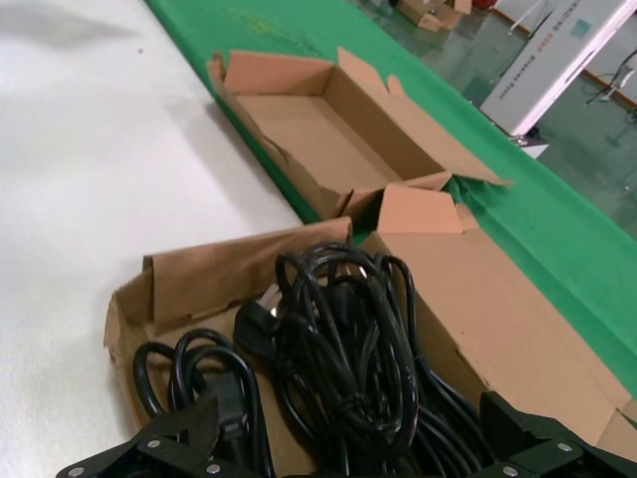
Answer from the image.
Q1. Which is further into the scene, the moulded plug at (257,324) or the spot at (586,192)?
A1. Measured from the camera, the farther of the moulded plug at (257,324) and the spot at (586,192) is the spot at (586,192).

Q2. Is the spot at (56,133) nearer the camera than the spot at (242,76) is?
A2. yes

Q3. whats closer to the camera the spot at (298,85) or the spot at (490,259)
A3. Out of the spot at (298,85) and the spot at (490,259), closest to the camera is the spot at (490,259).

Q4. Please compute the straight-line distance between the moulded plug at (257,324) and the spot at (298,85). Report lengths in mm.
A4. A straight line from the moulded plug at (257,324) to the spot at (298,85) would be 393 millimeters long.

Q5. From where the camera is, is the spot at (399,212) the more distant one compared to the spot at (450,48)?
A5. no

